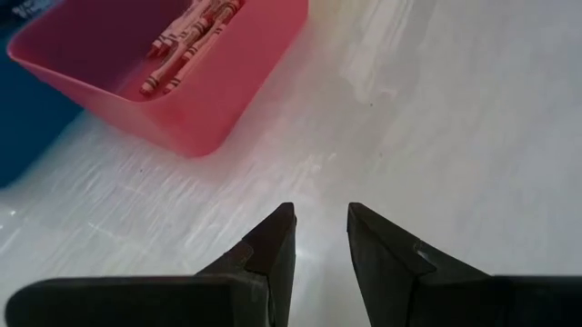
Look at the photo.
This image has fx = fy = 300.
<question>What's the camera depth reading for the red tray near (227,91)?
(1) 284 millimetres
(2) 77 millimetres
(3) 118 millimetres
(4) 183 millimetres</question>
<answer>4</answer>
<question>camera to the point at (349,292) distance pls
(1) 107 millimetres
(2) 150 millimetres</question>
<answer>2</answer>
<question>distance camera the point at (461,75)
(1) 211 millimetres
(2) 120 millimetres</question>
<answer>1</answer>
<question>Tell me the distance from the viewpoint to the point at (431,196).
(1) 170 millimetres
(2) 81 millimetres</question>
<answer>1</answer>
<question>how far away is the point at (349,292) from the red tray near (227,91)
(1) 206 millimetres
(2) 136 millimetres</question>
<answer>2</answer>
